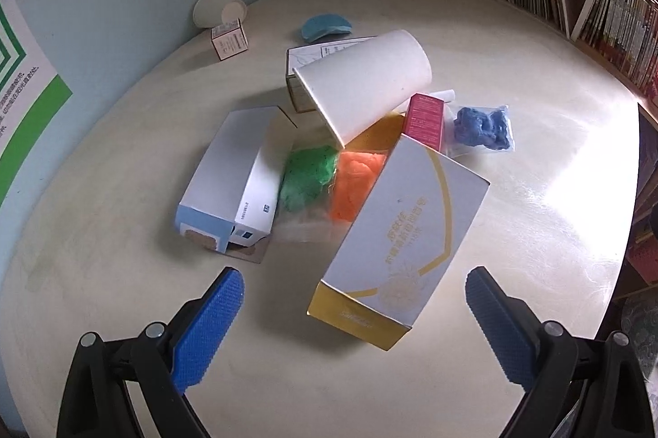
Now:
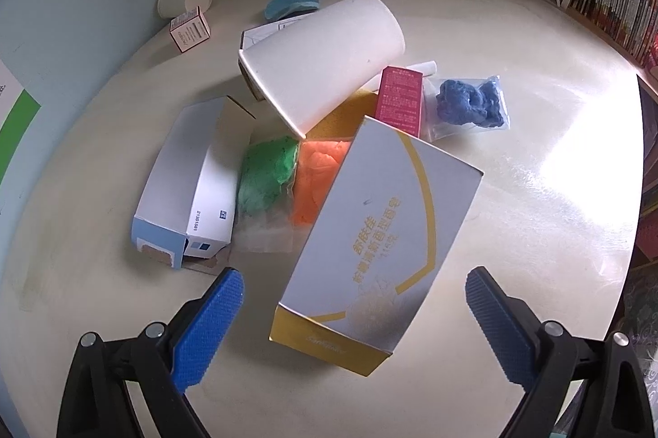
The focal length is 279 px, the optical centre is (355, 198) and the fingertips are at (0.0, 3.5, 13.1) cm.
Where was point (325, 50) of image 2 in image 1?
[368, 77]
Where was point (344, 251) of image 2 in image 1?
[380, 238]
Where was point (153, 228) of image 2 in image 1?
[199, 215]
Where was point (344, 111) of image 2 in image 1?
[376, 129]
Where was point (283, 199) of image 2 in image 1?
[323, 198]
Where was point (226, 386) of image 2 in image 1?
[255, 362]
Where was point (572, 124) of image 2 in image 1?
[573, 151]
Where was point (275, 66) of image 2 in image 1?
[327, 86]
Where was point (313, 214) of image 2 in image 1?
[351, 210]
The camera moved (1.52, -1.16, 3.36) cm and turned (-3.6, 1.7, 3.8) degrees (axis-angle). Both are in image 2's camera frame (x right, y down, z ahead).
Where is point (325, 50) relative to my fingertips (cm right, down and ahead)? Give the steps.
In image 1: (368, 77)
Lens distortion: too large to triangulate
Estimated depth ≈ 15.0 cm
Right of the camera ≈ -1.8 cm
Down from the camera ≈ -8.9 cm
Offset = (right, down, depth) − fingertips = (-1.8, -8.9, 15.0) − (0.0, 3.5, 13.1) = (-1.8, -12.4, 1.9) cm
Between the fingers? no
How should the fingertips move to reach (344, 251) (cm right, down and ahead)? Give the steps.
In image 1: (380, 238)
Lens distortion: small
Without the rotation = (380, 238) rotated by (3.6, -1.7, -3.8) degrees = (374, 219)
Shift in y = 219 − 251 = -32 px
Pixels from centre = 219 − 198 = 21 px
Depth = (focal length × move down − pixels from centre × move ahead) / shift = (279 × (-1.16) − 21 × 3.36) / (-32) = (-323.64 − 70.56) / (-32) = -394.2 / (-32) = 12.3 cm
Right of the camera = (x − centre x) × depth / focal length = (344 − 355) × 12.3 / 279 = -0.5 cm
Down from the camera = (y − centre y) × depth / focal length = (251 − 198) × 12.3 / 279 = 2.3 cm
Offset = (right, down, depth) − fingertips = (-0.5, 2.3, 12.3) − (0.0, 3.5, 13.1) = (-0.5, -1.2, -0.8) cm
Between the fingers? maybe
